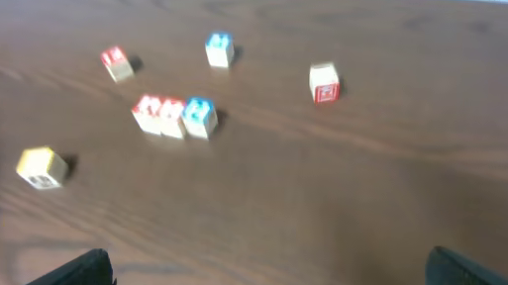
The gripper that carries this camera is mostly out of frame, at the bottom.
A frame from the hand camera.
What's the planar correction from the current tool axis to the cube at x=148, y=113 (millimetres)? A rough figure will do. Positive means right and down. [-137, 40]
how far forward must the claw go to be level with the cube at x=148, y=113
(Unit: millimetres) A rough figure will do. 291
